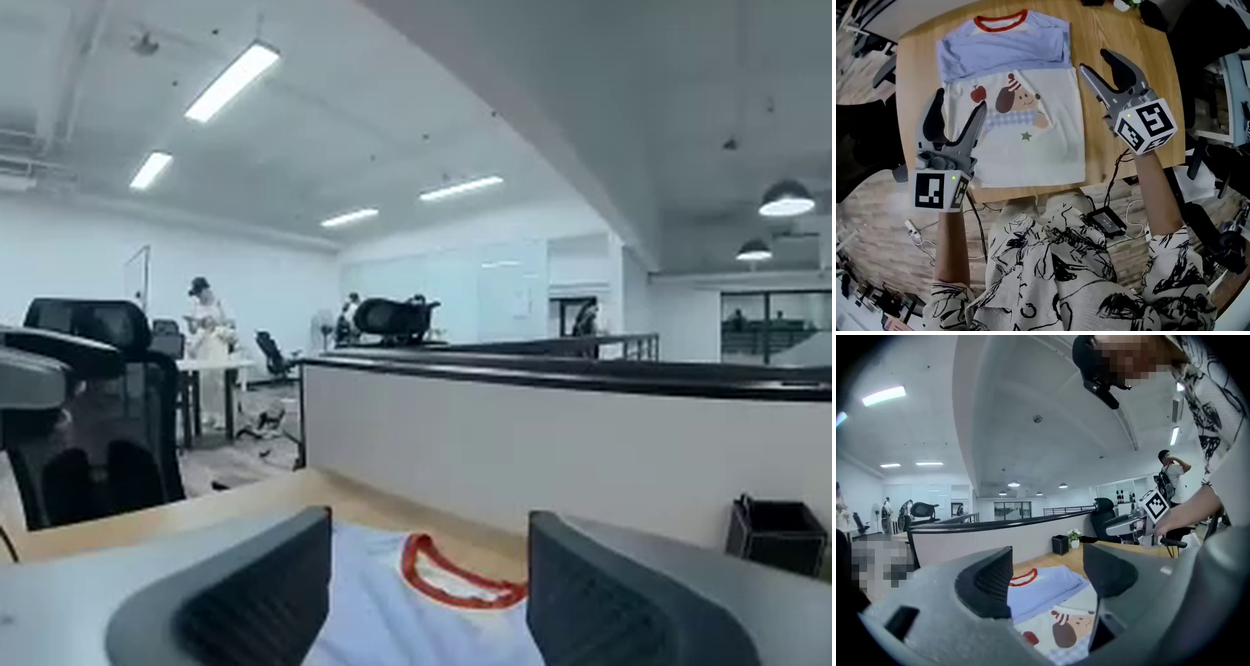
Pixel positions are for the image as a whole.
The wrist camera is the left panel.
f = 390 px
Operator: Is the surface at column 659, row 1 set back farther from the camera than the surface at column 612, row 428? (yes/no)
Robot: yes
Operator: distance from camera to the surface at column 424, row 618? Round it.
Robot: approximately 37 centimeters
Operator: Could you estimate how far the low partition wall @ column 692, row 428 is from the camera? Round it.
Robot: approximately 41 centimeters
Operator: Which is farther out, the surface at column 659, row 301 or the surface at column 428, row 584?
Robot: the surface at column 659, row 301
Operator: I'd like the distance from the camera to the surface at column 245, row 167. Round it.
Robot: approximately 551 centimeters
